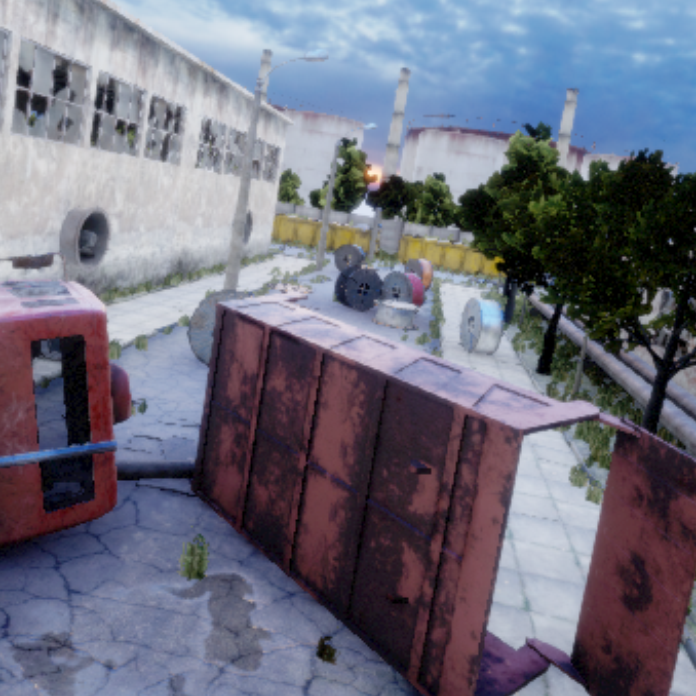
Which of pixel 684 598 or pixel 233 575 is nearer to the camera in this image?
pixel 684 598

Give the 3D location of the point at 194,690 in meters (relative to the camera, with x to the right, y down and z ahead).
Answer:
(-1.54, 3.35, 7.02)

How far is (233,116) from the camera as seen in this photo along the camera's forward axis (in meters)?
34.1

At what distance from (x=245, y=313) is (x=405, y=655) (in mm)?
4877

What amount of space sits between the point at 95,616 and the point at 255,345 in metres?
3.83

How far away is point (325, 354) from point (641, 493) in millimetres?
3864

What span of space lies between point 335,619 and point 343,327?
3.85 m

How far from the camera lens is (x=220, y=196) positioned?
114 ft

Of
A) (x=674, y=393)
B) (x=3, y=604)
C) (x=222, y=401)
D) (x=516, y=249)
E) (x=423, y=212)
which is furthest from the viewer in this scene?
(x=423, y=212)

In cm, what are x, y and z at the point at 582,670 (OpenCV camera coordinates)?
(262, 355, 799)

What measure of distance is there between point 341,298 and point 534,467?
17.7 metres

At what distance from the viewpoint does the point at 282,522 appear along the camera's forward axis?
364 inches

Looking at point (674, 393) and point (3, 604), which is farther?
point (674, 393)

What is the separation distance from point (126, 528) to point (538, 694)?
18.6 ft

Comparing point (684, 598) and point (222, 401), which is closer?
point (684, 598)

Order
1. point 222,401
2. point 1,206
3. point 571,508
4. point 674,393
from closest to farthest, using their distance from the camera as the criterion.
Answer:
point 222,401, point 571,508, point 1,206, point 674,393

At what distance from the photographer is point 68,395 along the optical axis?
10.0 metres

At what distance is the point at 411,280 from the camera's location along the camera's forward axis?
30.8m

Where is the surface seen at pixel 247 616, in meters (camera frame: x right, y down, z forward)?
(-1.20, 3.12, 8.26)

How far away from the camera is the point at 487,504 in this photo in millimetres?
6717

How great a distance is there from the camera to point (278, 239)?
200ft

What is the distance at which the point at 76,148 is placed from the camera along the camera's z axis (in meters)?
20.3

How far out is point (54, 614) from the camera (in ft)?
25.3
